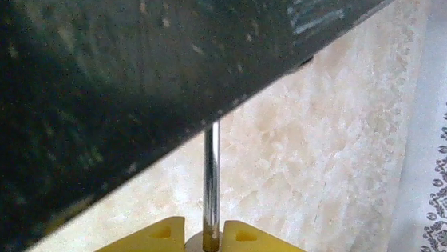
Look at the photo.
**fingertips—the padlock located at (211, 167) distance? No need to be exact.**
1 in

